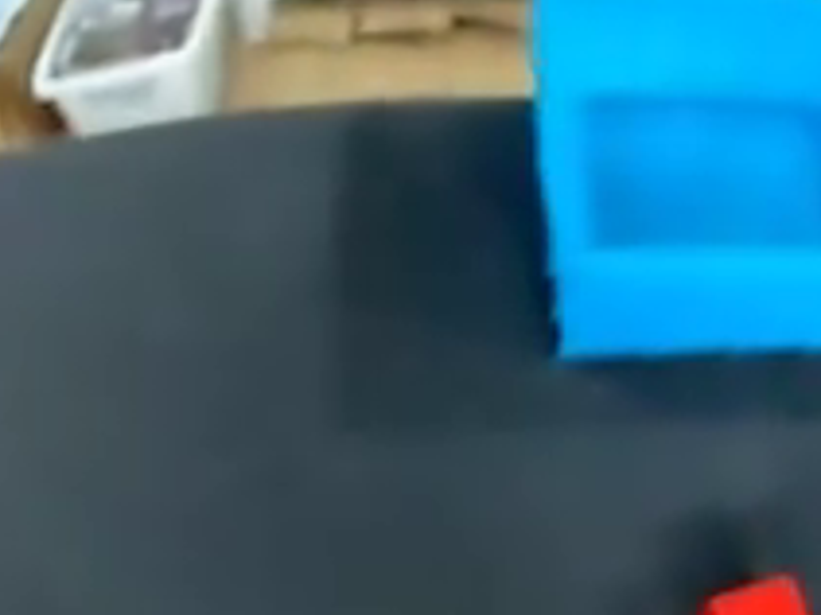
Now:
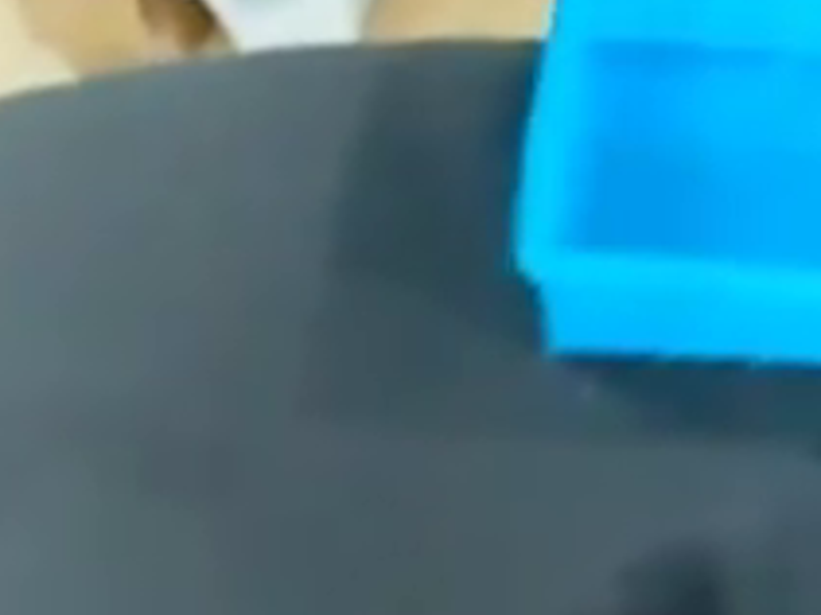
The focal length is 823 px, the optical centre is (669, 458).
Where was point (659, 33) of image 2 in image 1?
[596, 81]
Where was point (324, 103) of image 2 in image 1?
[292, 154]
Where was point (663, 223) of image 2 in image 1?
[629, 242]
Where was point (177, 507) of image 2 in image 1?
[204, 539]
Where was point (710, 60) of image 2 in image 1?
[641, 103]
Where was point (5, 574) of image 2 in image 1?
out of view
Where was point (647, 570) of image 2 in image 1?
[675, 534]
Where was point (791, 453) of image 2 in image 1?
[775, 422]
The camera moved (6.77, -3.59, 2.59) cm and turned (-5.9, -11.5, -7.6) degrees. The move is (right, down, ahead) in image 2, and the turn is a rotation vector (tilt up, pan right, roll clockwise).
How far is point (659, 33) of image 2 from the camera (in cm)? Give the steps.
In image 1: (596, 81)
Lens distortion: too large to triangulate
Depth ~ 32.0 cm
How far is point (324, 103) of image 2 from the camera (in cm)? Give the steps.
In image 1: (292, 154)
Lens distortion: too large to triangulate
Depth ~ 31.4 cm
